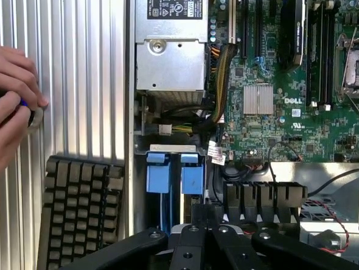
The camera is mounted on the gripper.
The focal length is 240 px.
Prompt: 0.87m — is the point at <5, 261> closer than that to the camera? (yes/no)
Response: yes

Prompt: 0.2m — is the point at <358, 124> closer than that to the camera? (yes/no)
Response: no

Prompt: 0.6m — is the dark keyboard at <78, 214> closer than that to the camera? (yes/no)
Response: yes

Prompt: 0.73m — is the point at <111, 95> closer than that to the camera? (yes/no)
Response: yes

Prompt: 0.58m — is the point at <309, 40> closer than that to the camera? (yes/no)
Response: yes

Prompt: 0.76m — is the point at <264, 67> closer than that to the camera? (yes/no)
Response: yes

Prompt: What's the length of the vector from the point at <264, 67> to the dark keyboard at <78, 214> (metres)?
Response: 0.362

